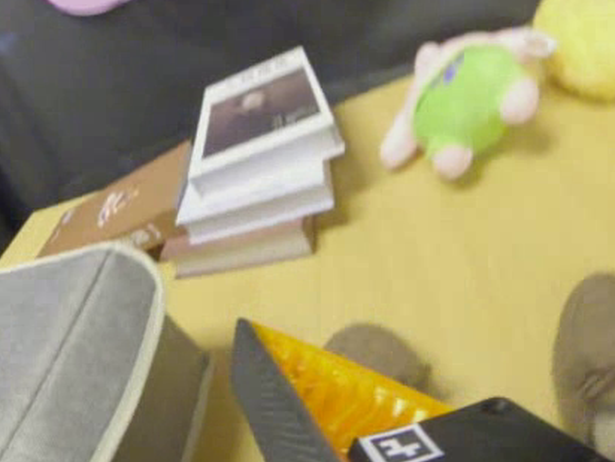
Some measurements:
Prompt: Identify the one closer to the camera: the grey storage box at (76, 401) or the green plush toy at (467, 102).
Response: The grey storage box

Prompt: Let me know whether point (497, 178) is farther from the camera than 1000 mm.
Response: No

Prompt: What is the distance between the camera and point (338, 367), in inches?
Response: 5.2 in

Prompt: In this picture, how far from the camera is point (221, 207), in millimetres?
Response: 512 mm

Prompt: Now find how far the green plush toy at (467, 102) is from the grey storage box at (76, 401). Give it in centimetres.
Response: 45.1 cm

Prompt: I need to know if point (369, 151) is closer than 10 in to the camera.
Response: No

